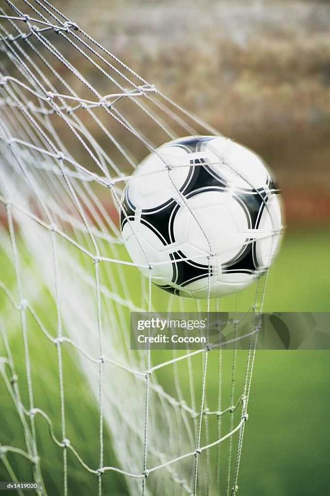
est. distance the soccer ball seen at (202, 216) to point (198, 202) ... 0.020 m
est. distance point (163, 231) to point (235, 152) ... 0.148 m
depth reading for point (163, 231) ... 0.947 m
